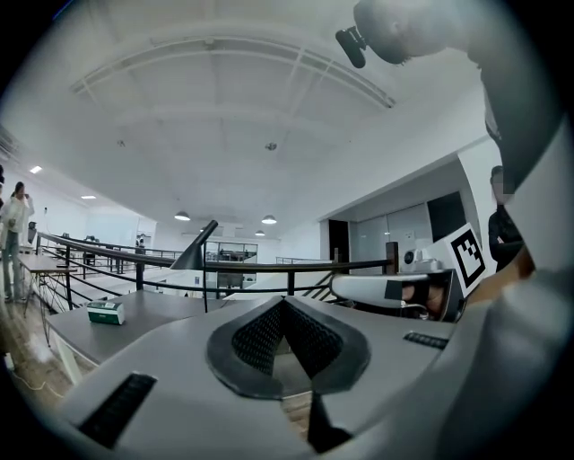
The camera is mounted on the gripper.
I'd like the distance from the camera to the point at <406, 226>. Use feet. 9.9
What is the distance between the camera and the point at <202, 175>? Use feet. 12.7
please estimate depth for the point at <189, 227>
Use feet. 19.5
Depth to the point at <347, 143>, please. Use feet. 8.5
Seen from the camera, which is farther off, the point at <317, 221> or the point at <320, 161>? point at <317, 221>
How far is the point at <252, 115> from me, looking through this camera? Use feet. 6.8
